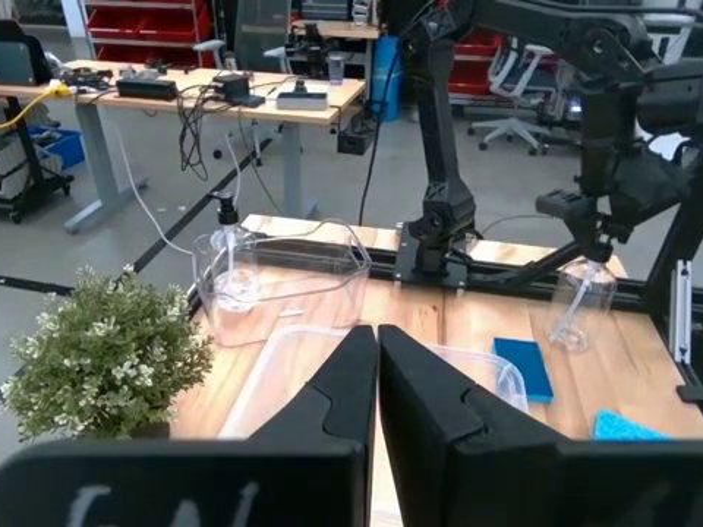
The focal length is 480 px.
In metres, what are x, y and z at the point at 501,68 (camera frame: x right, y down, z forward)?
(1.188, -1.551, 3.804)

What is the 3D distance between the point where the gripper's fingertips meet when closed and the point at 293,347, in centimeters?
60.1

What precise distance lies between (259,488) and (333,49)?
2.75 meters

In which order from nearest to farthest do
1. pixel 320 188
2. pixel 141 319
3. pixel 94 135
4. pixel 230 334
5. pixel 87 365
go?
1. pixel 87 365
2. pixel 141 319
3. pixel 230 334
4. pixel 94 135
5. pixel 320 188

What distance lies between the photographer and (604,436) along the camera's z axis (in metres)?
0.56

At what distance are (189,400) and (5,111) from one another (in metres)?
2.69

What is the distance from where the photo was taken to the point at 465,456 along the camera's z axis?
0.06m

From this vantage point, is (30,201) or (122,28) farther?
(122,28)

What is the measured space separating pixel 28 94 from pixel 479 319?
2393mm

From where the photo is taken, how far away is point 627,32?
513 millimetres

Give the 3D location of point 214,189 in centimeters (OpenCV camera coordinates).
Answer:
(-91.4, -49.1, 312.8)

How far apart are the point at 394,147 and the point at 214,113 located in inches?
83.08

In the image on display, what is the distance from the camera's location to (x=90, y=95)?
6.803ft

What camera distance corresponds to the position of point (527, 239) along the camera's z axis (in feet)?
8.81

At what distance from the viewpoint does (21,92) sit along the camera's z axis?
2178 mm

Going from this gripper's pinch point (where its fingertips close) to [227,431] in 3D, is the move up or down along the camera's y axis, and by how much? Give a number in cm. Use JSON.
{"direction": "down", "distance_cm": 18.3}

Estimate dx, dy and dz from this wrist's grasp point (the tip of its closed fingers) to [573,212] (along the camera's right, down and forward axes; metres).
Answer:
(0.260, -0.081, 0.469)

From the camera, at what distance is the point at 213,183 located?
10.467 feet

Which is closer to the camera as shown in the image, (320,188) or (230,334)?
(230,334)

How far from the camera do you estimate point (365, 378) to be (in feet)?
0.26

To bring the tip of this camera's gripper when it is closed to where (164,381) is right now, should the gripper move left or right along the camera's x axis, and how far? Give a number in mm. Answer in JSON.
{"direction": "left", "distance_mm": 188}

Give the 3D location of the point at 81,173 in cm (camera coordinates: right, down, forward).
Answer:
(-190.0, -63.2, 324.9)

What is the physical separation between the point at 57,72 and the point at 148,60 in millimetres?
2455

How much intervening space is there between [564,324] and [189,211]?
8.361 ft

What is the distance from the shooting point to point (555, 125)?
375.8 cm

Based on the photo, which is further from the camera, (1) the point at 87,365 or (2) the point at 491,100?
(2) the point at 491,100

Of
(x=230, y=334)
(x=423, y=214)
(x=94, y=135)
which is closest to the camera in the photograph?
(x=230, y=334)
